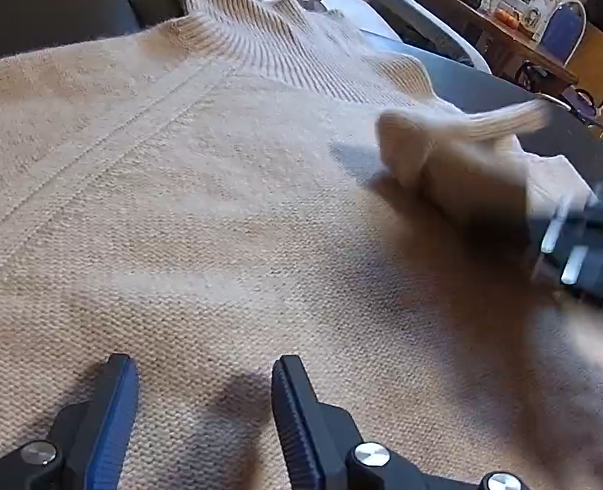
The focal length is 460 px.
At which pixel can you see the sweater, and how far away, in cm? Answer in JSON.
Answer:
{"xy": [80, 202], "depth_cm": 14.5}

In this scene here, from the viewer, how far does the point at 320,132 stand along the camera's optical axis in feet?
0.817

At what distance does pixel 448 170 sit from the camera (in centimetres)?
21.9

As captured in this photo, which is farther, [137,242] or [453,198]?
[453,198]

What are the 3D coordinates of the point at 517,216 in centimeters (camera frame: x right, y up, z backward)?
(10.8, 1.4, -20.8)

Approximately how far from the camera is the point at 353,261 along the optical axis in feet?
0.609

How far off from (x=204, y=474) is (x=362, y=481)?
0.155 feet

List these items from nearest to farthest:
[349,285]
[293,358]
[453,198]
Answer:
1. [293,358]
2. [349,285]
3. [453,198]

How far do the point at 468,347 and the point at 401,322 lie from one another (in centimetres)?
3.4

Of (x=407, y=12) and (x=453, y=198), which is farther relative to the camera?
(x=407, y=12)

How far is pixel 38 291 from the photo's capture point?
0.116m

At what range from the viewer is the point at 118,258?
0.447 feet

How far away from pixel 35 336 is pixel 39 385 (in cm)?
1.5

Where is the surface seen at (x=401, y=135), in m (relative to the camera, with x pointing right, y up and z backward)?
(0.052, 0.055, -0.228)

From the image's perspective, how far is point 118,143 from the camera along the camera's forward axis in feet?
0.573

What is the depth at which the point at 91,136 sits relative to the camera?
0.171 meters

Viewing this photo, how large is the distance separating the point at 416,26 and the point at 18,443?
0.964 m

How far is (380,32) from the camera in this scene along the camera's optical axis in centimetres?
80.7
